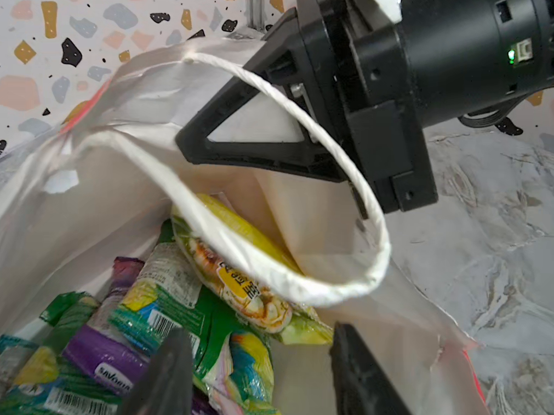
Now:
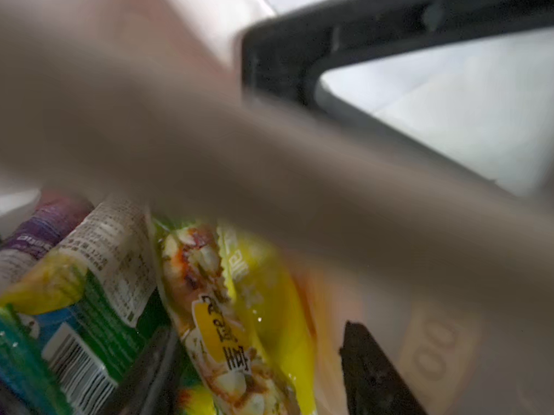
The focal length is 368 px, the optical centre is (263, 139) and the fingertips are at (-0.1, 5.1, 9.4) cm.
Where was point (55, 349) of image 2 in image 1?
[153, 320]
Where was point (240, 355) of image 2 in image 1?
[253, 287]
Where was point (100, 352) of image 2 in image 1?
[177, 320]
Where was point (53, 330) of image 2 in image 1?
[149, 313]
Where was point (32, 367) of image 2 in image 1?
[145, 329]
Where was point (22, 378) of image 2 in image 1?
[141, 336]
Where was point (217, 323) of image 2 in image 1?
[234, 275]
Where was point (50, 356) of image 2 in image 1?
[152, 324]
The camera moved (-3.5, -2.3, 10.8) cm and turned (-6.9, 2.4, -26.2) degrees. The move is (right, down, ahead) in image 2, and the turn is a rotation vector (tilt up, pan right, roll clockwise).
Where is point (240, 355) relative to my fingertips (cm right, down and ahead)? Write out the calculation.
In image 1: (253, 287)
Lens distortion: small
With the camera's turn undone = (253, 287) rotated by (6.9, -2.4, 26.2) degrees = (186, 218)
Disparity in y = 218 - 355 = -137 px
Pixels from centre = 218 - 139 = 79 px
Depth = (focal length · move down - pixels from centre · move ahead) / disparity = (368 · (-2.3) - 79 · 10.8) / (-137) = (-846.4 - 853.2) / (-137) = -1699.6 / (-137) = 12.4 cm
Right of the camera ≈ -0.8 cm
Down from the camera ≈ 6.8 cm
Offset = (right, down, depth) - fingertips = (-0.8, 6.8, 12.4) - (-0.1, 5.1, 9.4) = (-0.7, 1.7, 3.0) cm
If I closed now, would that point be between the fingertips? no
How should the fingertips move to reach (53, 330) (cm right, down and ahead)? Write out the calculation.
In image 1: (149, 313)
Lens distortion: small
With the camera's turn undone = (149, 313) rotated by (6.9, -2.4, 26.2) degrees = (83, 197)
Disparity in y = 197 - 330 = -133 px
Pixels from centre = 197 - 139 = 58 px
Depth = (focal length · move down - pixels from centre · move ahead) / disparity = (368 · (-2.3) - 58 · 10.8) / (-133) = (-846.4 - 626.4) / (-133) = -1472.8 / (-133) = 11.1 cm
Right of the camera ≈ -6.3 cm
Down from the camera ≈ 5.4 cm
Offset = (right, down, depth) - fingertips = (-6.3, 5.4, 11.1) - (-0.1, 5.1, 9.4) = (-6.2, 0.3, 1.7) cm
If I closed now, would that point be between the fingertips? no
